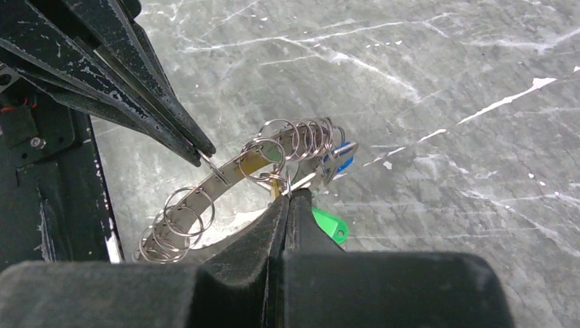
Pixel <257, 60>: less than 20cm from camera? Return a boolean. false
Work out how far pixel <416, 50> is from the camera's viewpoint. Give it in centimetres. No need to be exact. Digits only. 34
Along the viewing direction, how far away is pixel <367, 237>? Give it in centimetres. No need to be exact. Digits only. 30
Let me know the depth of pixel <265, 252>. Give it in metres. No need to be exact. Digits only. 0.09
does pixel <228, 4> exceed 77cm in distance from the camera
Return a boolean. false
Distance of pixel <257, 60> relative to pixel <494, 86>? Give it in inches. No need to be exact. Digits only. 9
